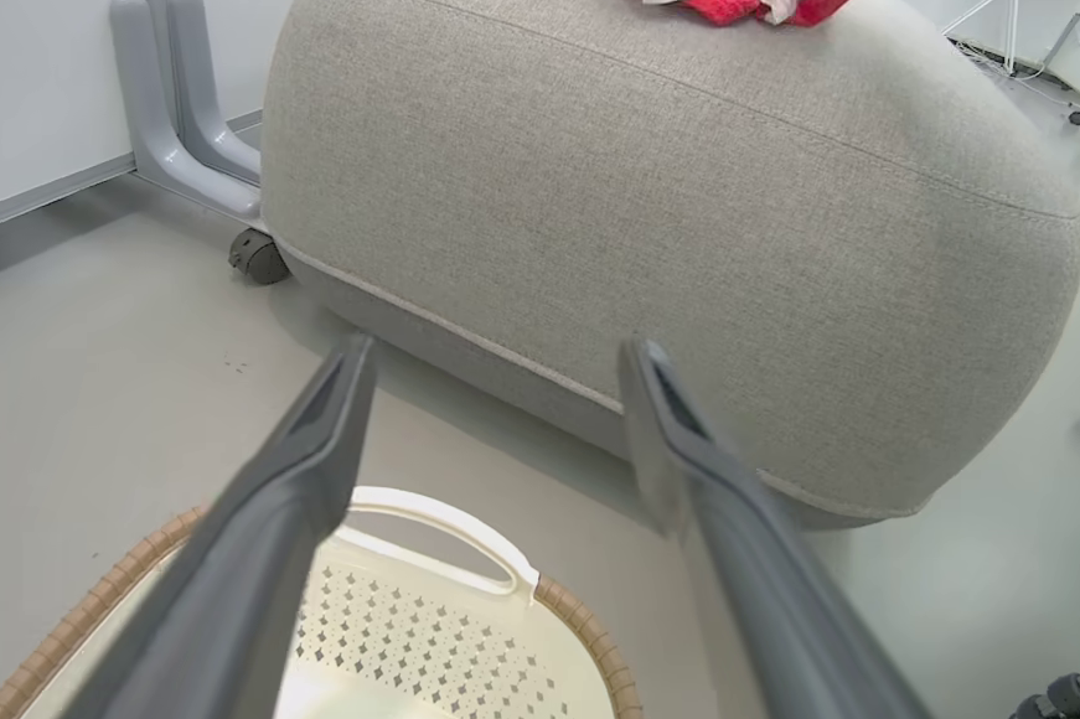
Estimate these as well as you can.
**Quick check: the grey seat wider than 100 mm? (Y/N)**
Y

**Need the farther of the grey seat and the grey wheeled frame leg from the camera.**
the grey wheeled frame leg

